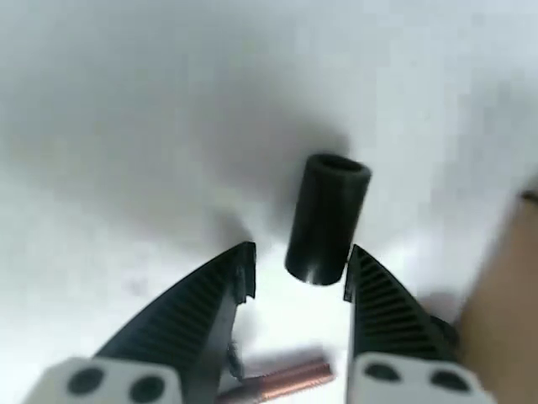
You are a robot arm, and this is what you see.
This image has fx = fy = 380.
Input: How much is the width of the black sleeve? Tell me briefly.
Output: Around 1.8 cm, I'd say.
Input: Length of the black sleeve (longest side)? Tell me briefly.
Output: 3.8 cm, roughly.
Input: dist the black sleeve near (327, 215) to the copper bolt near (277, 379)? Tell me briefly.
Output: Estimated: 6.8 cm.
